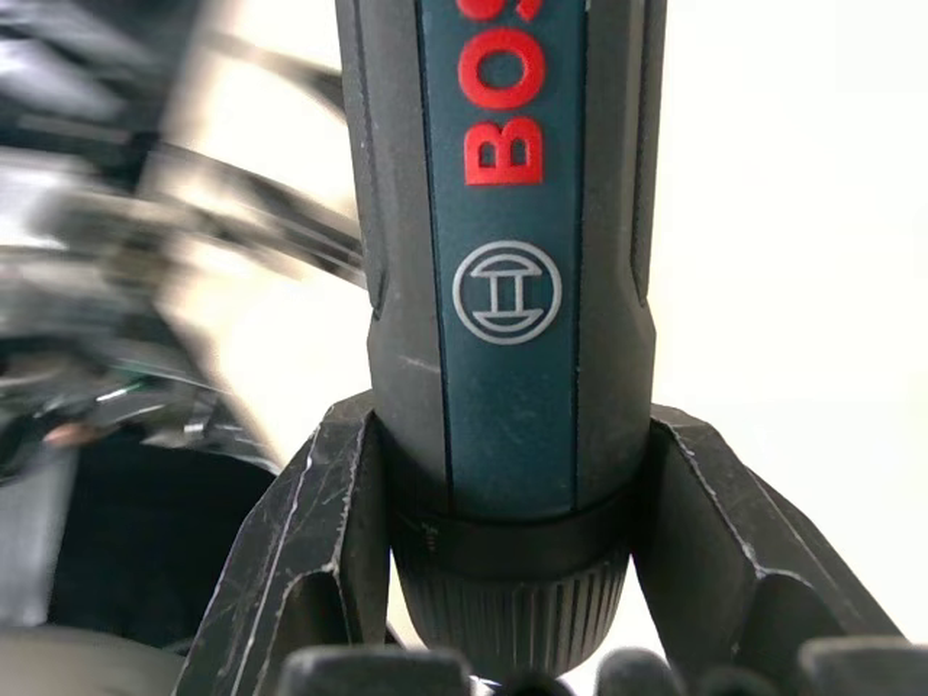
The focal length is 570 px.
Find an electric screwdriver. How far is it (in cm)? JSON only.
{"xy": [503, 115], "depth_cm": 5.9}
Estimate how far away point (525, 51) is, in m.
0.057
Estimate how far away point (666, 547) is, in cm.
7.4
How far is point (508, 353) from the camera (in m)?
0.064
